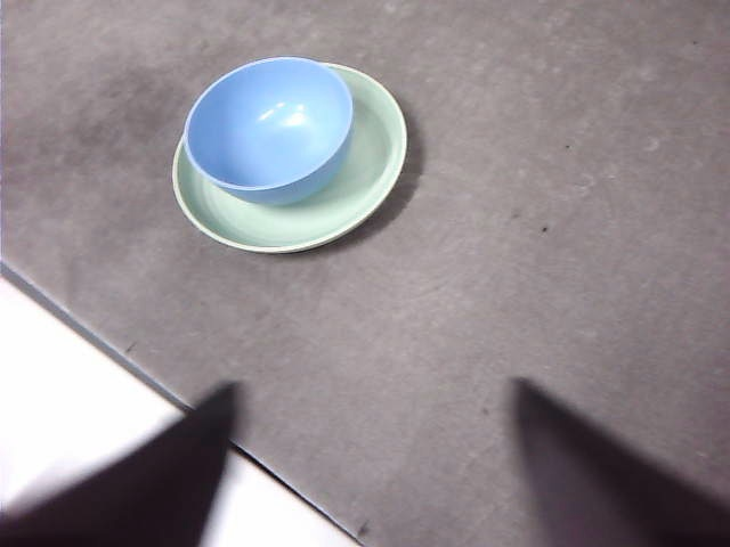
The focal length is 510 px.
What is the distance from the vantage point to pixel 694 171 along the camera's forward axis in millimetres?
401

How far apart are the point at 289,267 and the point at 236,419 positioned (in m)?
0.304

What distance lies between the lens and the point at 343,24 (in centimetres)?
53.4

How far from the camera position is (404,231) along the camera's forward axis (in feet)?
1.342

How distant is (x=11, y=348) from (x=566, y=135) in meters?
0.481

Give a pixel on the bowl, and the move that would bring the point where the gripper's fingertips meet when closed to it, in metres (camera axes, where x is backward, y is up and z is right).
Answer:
(268,128), offset (-0.332, 0.157, -0.094)

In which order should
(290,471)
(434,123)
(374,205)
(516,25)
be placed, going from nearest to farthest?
(290,471) → (374,205) → (434,123) → (516,25)

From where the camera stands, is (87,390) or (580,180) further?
(580,180)

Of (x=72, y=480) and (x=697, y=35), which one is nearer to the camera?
(x=72, y=480)

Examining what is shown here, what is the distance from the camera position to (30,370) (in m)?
0.396

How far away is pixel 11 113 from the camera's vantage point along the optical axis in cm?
53.7

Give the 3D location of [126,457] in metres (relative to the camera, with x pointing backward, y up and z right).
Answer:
(-0.084, -0.030, -0.041)

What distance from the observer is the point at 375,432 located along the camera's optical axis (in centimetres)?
34.3

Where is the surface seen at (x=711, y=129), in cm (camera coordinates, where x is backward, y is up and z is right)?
(-41.7, 11.5, 27.2)

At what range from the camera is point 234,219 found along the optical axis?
43.2 cm

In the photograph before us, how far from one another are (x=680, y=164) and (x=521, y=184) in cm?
12.2

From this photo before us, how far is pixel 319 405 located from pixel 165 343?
0.132 m

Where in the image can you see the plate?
(371,158)

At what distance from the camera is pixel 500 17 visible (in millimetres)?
507
